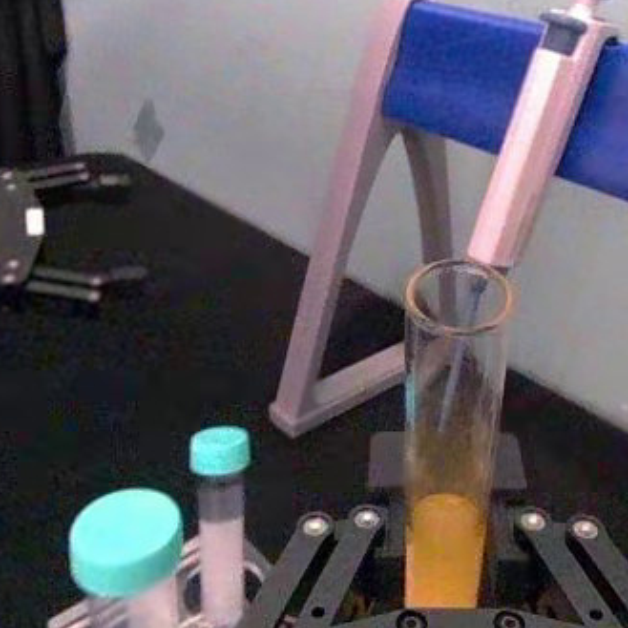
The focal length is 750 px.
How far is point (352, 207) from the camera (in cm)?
44.0
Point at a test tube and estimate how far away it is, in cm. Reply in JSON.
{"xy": [128, 533], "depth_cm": 23.7}
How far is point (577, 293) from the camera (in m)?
0.514
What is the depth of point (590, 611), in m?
0.116
